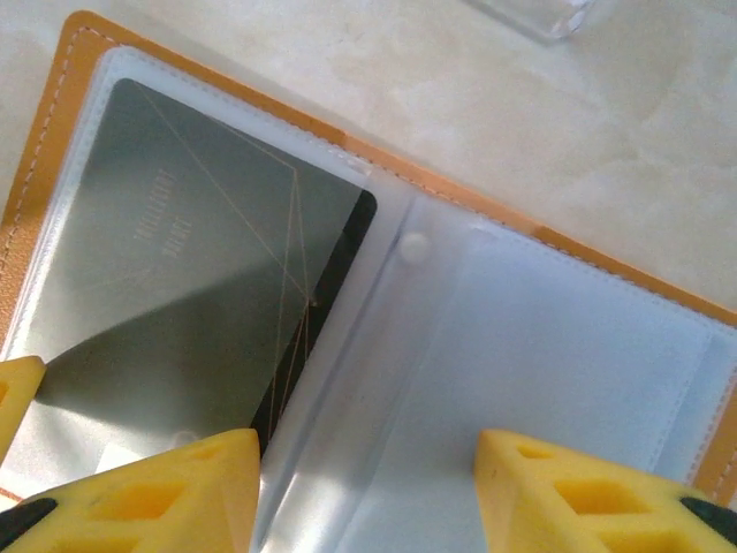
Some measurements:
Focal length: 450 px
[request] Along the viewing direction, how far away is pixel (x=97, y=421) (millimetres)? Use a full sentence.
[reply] The depth of pixel (x=97, y=421) is 93 mm.
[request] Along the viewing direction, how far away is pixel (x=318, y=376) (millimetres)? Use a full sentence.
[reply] The depth of pixel (x=318, y=376) is 92 mm.
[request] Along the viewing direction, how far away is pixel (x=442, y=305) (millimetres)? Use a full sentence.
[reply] The depth of pixel (x=442, y=305) is 93 mm.
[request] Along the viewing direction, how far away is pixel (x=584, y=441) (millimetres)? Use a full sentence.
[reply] The depth of pixel (x=584, y=441) is 94 mm.
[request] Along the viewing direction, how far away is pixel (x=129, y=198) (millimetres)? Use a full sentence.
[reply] The depth of pixel (x=129, y=198) is 90 mm.
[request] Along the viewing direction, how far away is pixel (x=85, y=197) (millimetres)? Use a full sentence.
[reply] The depth of pixel (x=85, y=197) is 90 mm.
